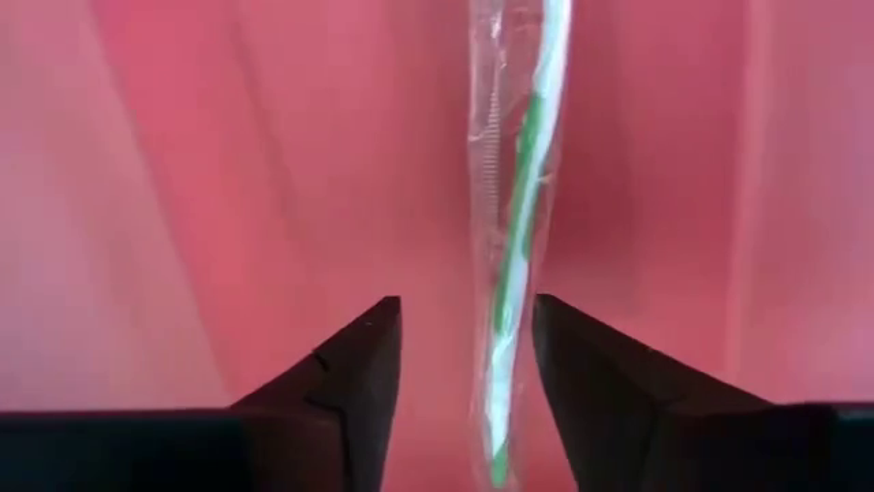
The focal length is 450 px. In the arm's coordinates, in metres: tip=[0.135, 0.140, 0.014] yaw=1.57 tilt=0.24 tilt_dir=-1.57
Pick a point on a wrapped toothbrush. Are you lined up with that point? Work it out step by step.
Wrapped toothbrush: pixel (516, 260)
Going straight down, the gripper lands at: (486, 286)
Offset right in the image ~ 0.008 m
Offset up in the image ~ 0.009 m
Image right, in the arm's axes = (cos(yaw), sin(yaw)) = (cos(1.57), sin(1.57)) = (0.001, 1.000)
Image up, in the arm's axes = (-sin(yaw), cos(yaw)) = (-1.000, 0.001)
Move = offset right * image right + offset up * image up = 0.008 * (0.001, 1.000) + 0.009 * (-1.000, 0.001) = (-0.009, 0.008) m
Goal = tip + move = (0.135, 0.140) + (-0.009, 0.008) = (0.126, 0.148) m
Distance to move = sqrt((-0.009)**2 + 0.008**2) = 0.012 m
Lined up (within 0.02 m)? 0.012 < 0.02, so yes
